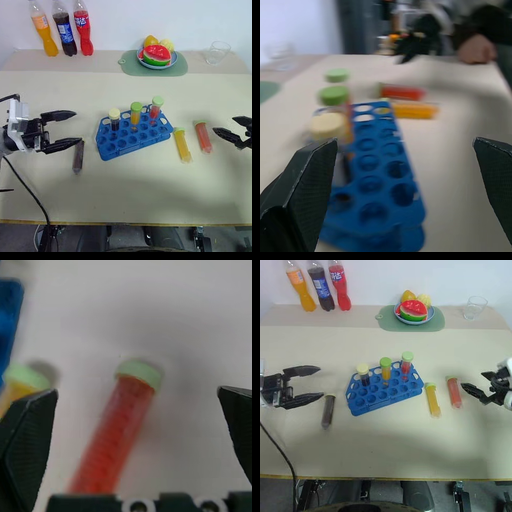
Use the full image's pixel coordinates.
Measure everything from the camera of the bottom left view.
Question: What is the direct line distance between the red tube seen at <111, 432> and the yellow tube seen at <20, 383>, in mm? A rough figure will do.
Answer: My estimate is 77 millimeters.

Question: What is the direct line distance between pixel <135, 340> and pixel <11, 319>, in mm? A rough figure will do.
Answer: My estimate is 111 millimeters.

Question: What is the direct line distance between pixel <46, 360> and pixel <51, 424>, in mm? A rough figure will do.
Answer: My estimate is 125 millimeters.

